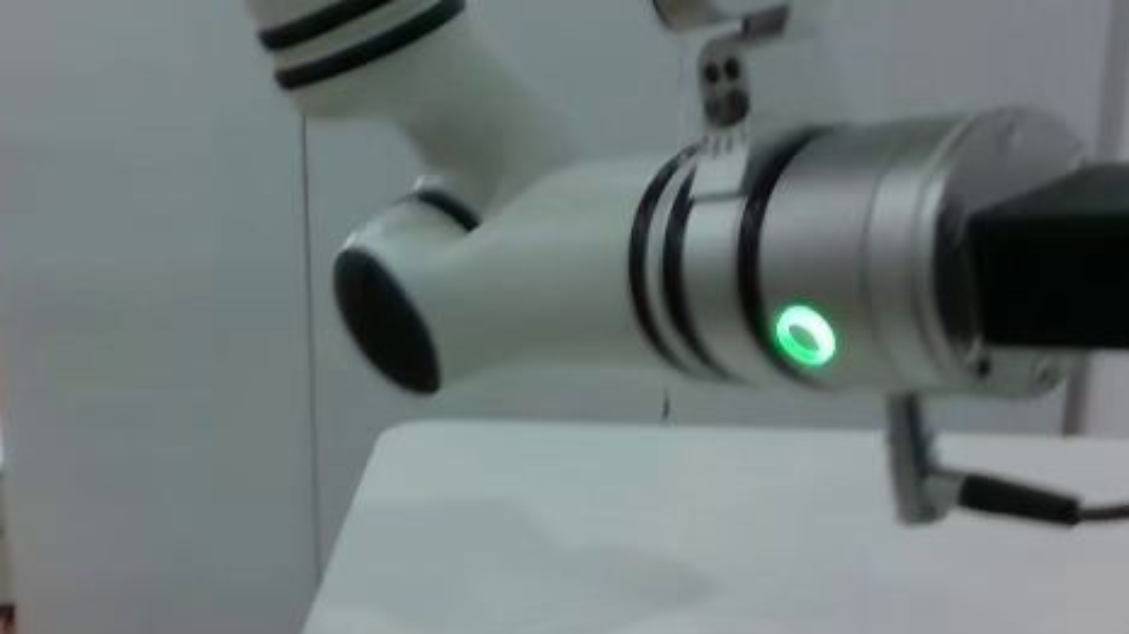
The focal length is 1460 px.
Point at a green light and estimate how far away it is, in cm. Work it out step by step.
Location: (807, 334)
Endpoints: (781, 313), (829, 361)
Size in the image = √((829 − 781)² + (361 − 313)²) = 68 px
True size ≈ 1.4 cm
Depth = focal length × true size / size in the image = 1460 × 1.4 / 68 = 30.1 cm
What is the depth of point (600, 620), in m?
0.497
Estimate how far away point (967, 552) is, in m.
0.555
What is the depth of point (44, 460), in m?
1.646
